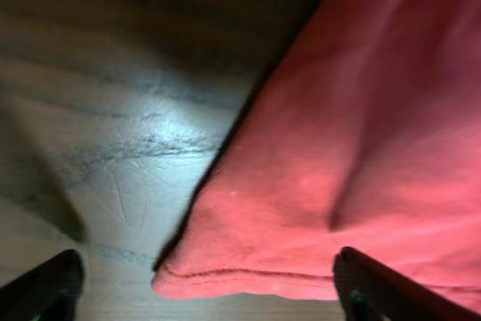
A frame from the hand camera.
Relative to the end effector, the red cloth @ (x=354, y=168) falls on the right.
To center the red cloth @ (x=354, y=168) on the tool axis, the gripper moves 4.5 cm to the right and 3.1 cm up.
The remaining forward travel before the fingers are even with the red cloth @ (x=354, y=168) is 0.7 cm.
